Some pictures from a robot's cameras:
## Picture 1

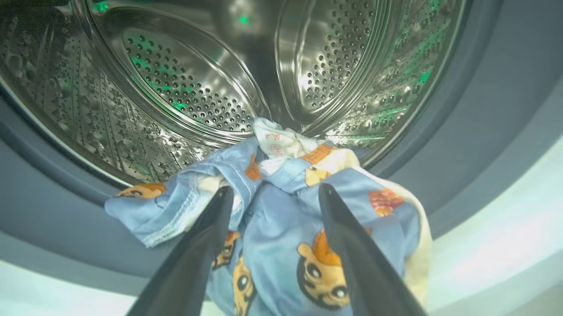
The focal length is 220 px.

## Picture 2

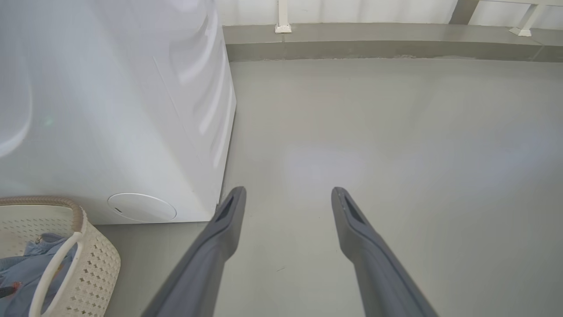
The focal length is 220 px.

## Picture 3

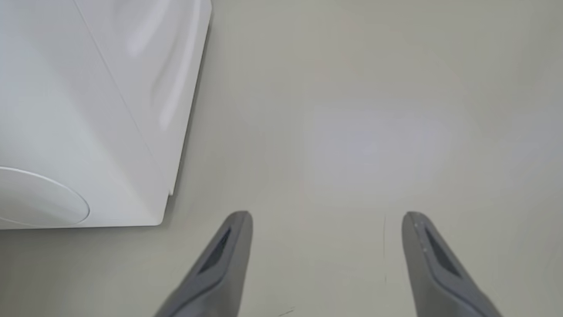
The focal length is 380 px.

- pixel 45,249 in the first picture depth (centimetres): 12.7
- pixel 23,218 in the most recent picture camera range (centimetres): 37.0
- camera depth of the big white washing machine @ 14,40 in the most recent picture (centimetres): 21.0
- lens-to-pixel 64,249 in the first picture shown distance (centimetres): 13.5
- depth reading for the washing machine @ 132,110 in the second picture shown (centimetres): 21.1
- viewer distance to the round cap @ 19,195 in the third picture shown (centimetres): 33.8
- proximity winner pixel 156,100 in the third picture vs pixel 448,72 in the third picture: pixel 156,100 in the third picture
